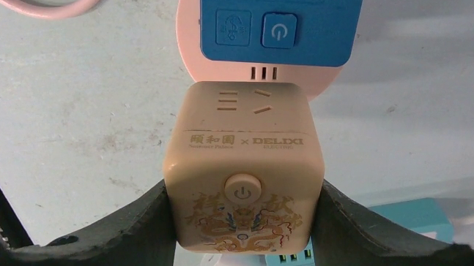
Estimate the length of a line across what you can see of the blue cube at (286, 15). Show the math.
True span ≈ 5.7 cm
Edge pixels: (200, 15), (358, 15)
Apparent span = 358 - 200 = 158 px
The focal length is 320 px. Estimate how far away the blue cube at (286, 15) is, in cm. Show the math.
Distance = focal length · true span / apparent span = 320 · 5.7 / 158 = 11.5 cm
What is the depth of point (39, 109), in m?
0.228
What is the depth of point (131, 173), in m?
0.259
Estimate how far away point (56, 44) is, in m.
0.203
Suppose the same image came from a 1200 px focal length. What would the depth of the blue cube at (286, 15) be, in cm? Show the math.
Distance = focal length · true span / apparent span = 1200 · 5.7 / 158 = 43.3 cm
